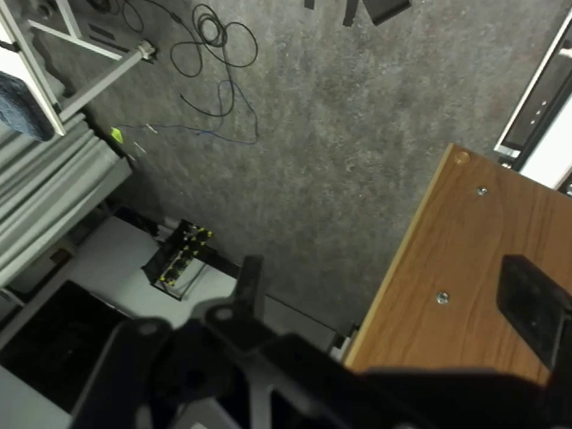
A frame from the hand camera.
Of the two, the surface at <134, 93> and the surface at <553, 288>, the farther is the surface at <134, 93>.
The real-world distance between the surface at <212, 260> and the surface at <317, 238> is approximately 1.77 meters.
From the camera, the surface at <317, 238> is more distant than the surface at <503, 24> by 1.87 meters.
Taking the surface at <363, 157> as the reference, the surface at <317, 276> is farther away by 1.47 meters.
